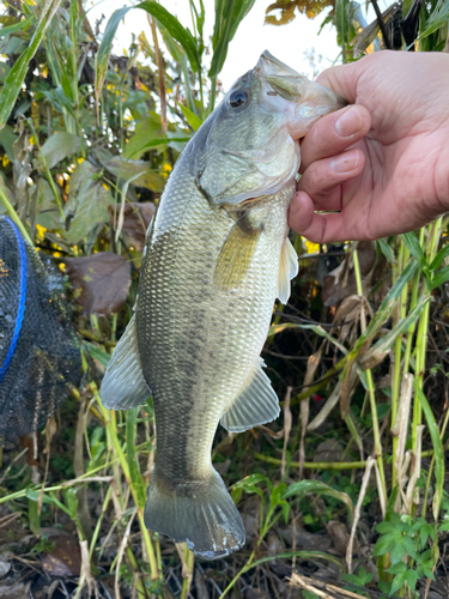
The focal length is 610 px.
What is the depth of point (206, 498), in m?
0.487
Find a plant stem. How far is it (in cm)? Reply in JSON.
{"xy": [370, 389], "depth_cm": 62.0}
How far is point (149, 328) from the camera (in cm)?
45.9
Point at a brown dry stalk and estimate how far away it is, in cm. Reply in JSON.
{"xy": [358, 512], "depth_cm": 60.3}
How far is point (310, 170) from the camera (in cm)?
46.4
